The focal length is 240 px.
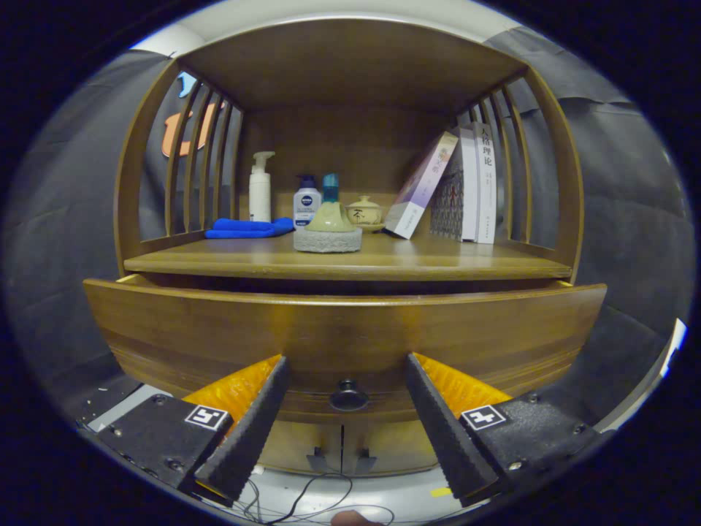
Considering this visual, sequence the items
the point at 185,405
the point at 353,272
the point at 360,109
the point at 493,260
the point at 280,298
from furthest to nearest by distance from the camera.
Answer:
the point at 360,109 > the point at 493,260 > the point at 353,272 > the point at 280,298 > the point at 185,405

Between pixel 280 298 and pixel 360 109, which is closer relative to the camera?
pixel 280 298

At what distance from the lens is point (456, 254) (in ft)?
0.816

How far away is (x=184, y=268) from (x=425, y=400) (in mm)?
225

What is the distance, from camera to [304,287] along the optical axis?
188mm

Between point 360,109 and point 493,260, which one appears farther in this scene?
point 360,109

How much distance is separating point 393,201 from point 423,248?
0.262 m

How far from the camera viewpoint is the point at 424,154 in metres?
0.413

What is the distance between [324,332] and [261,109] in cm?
60.2

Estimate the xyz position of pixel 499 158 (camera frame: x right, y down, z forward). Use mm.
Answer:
(268, -217, 317)

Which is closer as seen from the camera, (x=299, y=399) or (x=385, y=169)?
(x=299, y=399)

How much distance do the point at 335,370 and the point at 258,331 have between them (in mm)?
60

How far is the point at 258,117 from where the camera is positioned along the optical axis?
1.434 ft

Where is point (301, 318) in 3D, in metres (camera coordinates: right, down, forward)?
(-0.030, 0.039, 0.138)

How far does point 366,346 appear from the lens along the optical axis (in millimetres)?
143

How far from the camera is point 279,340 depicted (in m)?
0.141

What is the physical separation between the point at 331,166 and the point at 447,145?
10.36 inches

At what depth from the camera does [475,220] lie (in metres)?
0.362

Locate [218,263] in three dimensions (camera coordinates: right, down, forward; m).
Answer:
(-0.117, 0.000, 0.186)

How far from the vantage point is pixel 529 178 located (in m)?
0.253

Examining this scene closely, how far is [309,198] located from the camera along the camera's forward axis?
18.66 inches

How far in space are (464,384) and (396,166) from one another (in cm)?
51.5

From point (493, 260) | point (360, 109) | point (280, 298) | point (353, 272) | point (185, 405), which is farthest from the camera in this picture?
point (360, 109)
